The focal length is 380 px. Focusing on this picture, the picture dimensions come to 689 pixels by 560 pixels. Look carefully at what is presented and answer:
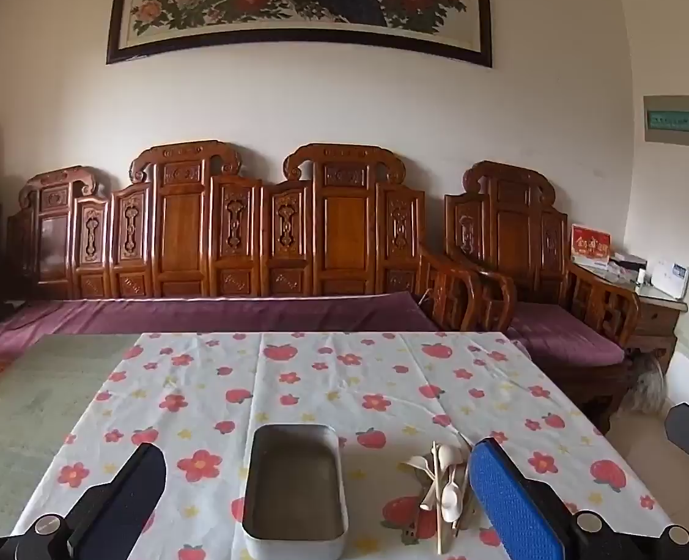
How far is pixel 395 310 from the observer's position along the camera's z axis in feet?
4.696

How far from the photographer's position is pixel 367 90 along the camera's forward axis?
153.9 centimetres

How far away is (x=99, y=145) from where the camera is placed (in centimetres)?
144.1

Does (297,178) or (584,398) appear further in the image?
(297,178)

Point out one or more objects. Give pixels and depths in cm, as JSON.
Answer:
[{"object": "empty metal tin", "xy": [293, 491], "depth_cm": 45.5}]

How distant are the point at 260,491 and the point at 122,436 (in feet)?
0.899

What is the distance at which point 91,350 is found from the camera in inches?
31.20

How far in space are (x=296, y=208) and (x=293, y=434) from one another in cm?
118.4

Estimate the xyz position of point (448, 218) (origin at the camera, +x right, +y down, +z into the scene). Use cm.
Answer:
(47.0, -28.7, 165.3)

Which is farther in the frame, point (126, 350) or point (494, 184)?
point (494, 184)

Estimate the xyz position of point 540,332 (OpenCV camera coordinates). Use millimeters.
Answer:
(742, 174, 1276)

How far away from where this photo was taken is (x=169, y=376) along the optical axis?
713 mm

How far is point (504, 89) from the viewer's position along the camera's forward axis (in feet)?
5.165

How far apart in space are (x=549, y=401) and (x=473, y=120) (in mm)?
1375

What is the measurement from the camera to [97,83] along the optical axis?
1353 millimetres

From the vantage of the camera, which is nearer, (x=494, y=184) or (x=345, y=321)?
(x=345, y=321)

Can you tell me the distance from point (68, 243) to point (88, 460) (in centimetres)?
143.7

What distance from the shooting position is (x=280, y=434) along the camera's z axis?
0.522 metres
